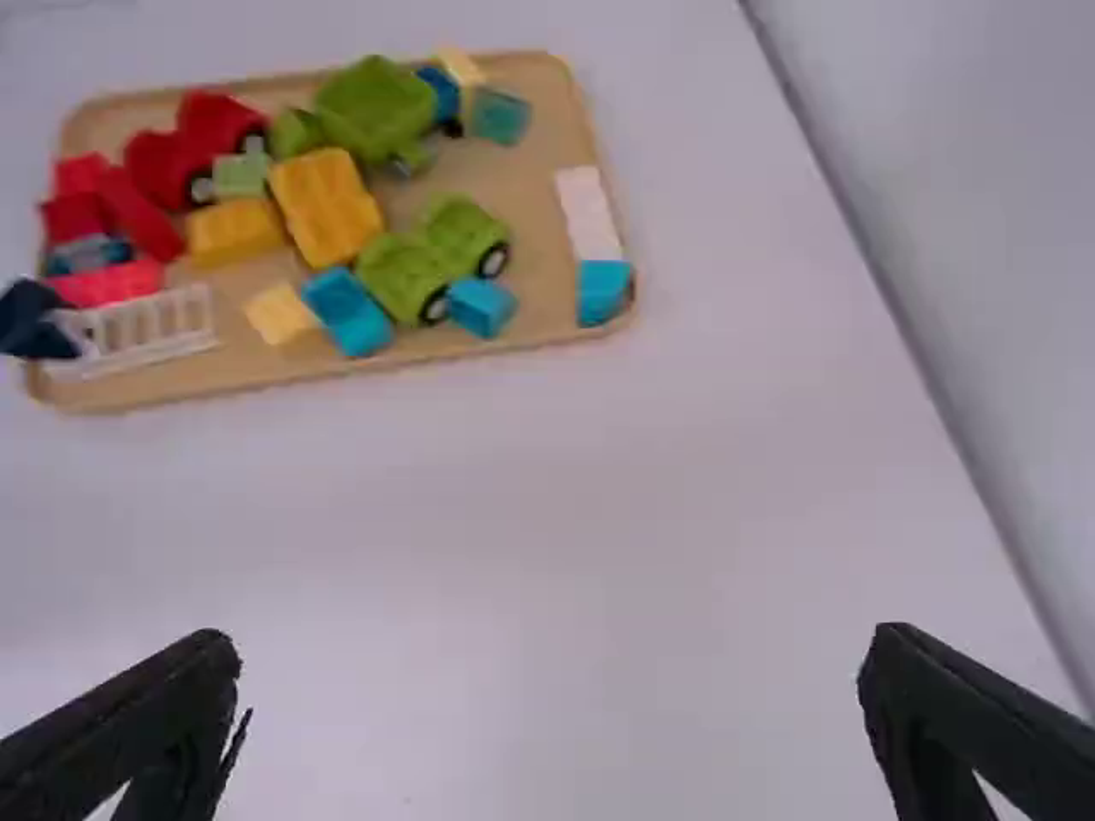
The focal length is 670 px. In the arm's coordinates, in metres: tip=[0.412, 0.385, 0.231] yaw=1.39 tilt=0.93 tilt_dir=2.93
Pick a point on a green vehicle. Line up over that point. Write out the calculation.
Green vehicle: pixel (408, 269)
Where the gripper would land: (532, 737)
Offset right in the picture ≈ -0.081 m
Offset up in the picture ≈ 0.264 m
Picture right, in the arm's axes = (cos(yaw), sin(yaw)) = (cos(1.39), sin(1.39)) = (0.180, 0.984)
Picture up, in the arm's axes = (-sin(yaw), cos(yaw)) = (-0.984, 0.180)
Move = offset right × picture right + offset up × picture up = -0.081 × (0.180, 0.984) + 0.264 × (-0.984, 0.180) = (-0.274, -0.032) m
New position = tip + move = (0.412, 0.385) + (-0.274, -0.032) = (0.138, 0.353) m
Distance to move = √((-0.274)² + (-0.032)²) = 0.276 m
Already lined up (within 0.02 m)? 0.276 ≥ 0.02, so no
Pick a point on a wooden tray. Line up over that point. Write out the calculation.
Wooden tray: pixel (510, 180)
Where the gripper would land: (532, 737)
Offset right in the picture ≈ -0.019 m
Offset up in the picture ≈ 0.362 m
Picture right, in the arm's axes = (cos(yaw), sin(yaw)) = (cos(1.39), sin(1.39)) = (0.180, 0.984)
Picture up, in the arm's axes = (-sin(yaw), cos(yaw)) = (-0.984, 0.180)
Move = offset right × picture right + offset up × picture up = -0.019 × (0.180, 0.984) + 0.362 × (-0.984, 0.180) = (-0.360, 0.046) m
New position = tip + move = (0.412, 0.385) + (-0.360, 0.046) = (0.052, 0.431) m
Distance to move = √((-0.360)² + 0.046²) = 0.363 m
Already lined up (within 0.02 m)? 0.363 ≥ 0.02, so no
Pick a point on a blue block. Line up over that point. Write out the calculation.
Blue block: pixel (481, 307)
Where the gripper would land: (532, 737)
Offset right in the picture ≈ -0.033 m
Offset up in the picture ≈ 0.231 m
Picture right, in the arm's axes = (cos(yaw), sin(yaw)) = (cos(1.39), sin(1.39)) = (0.180, 0.984)
Picture up, in the arm's axes = (-sin(yaw), cos(yaw)) = (-0.984, 0.180)
Move = offset right × picture right + offset up × picture up = -0.033 × (0.180, 0.984) + 0.231 × (-0.984, 0.180) = (-0.233, 0.009) m
New position = tip + move = (0.412, 0.385) + (-0.233, 0.009) = (0.179, 0.394) m
Distance to move = √((-0.233)² + 0.009²) = 0.233 m
Already lined up (within 0.02 m)? 0.233 ≥ 0.02, so no
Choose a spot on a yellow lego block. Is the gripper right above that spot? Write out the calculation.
Yellow lego block: pixel (332, 218)
Where the gripper would land: (532, 737)
Offset right in the picture ≈ -0.133 m
Offset up in the picture ≈ 0.303 m
Picture right, in the arm's axes = (cos(yaw), sin(yaw)) = (cos(1.39), sin(1.39)) = (0.180, 0.984)
Picture up, in the arm's axes = (-sin(yaw), cos(yaw)) = (-0.984, 0.180)
Move = offset right × picture right + offset up × picture up = -0.133 × (0.180, 0.984) + 0.303 × (-0.984, 0.180) = (-0.322, -0.076) m
New position = tip + move = (0.412, 0.385) + (-0.322, -0.076) = (0.090, 0.309) m
Distance to move = √((-0.322)² + (-0.076)²) = 0.331 m
Lined up (within 0.02 m)? 0.331 ≥ 0.02, so no
